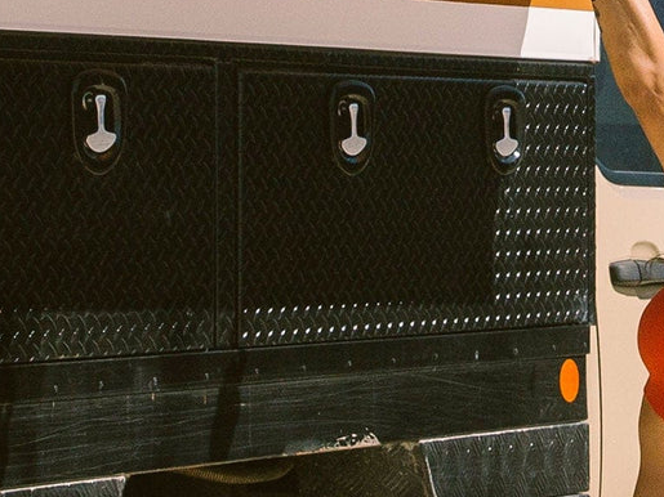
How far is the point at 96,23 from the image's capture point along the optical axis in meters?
3.31

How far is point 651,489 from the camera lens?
335 cm

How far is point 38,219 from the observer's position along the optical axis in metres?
3.25

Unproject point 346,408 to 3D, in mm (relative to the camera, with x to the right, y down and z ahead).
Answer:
(26, 280, 3667)

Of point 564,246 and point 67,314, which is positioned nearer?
point 67,314

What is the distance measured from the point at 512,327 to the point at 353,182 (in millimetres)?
481

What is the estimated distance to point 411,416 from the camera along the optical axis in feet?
12.4

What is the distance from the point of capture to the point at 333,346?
3643 millimetres

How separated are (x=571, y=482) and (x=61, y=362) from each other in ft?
3.93

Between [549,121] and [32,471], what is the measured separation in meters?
1.27

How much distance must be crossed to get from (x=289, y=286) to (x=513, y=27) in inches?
28.9

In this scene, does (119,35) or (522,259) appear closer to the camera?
(119,35)

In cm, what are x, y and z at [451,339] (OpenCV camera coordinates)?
(22, 17, 383)

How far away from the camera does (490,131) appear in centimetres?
387

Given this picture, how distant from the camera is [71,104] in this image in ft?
10.8

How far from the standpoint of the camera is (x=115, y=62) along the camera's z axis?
3333 millimetres

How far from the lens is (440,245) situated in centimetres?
380

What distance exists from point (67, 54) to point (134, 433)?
0.62 meters

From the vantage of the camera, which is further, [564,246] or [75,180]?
[564,246]

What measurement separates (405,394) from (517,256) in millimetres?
367

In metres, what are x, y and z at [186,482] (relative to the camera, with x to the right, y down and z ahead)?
(-0.27, 0.44, 4.00)
